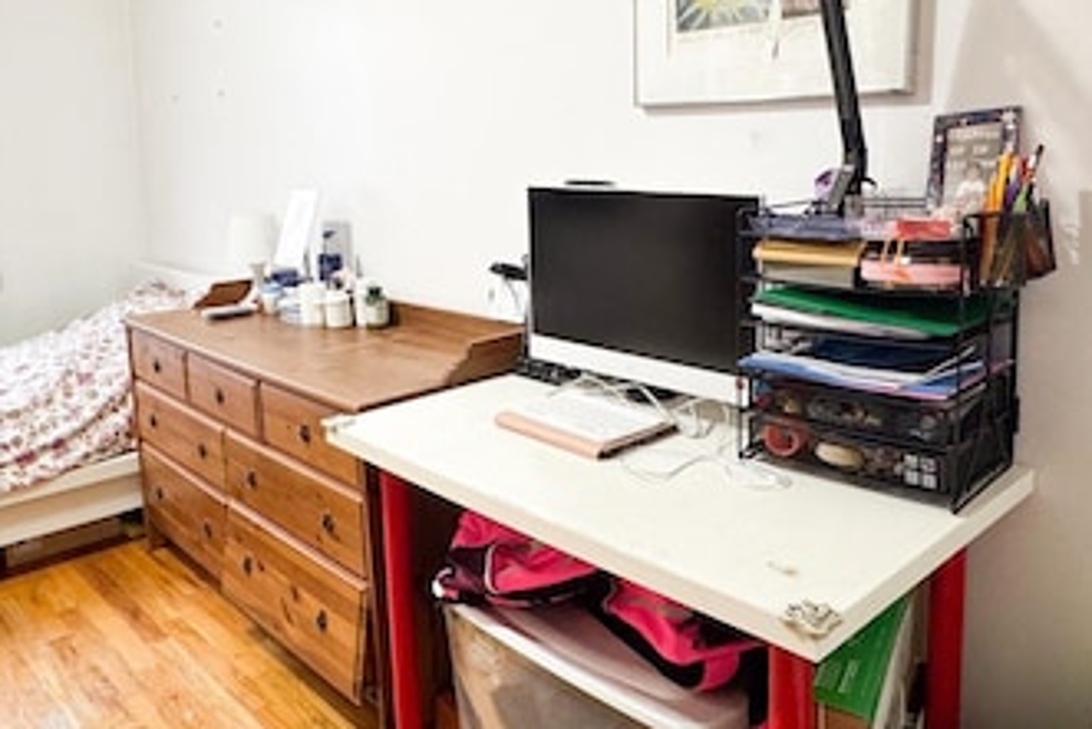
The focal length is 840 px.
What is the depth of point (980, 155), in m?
1.252
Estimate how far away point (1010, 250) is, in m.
1.068
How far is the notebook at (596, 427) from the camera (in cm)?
146.3
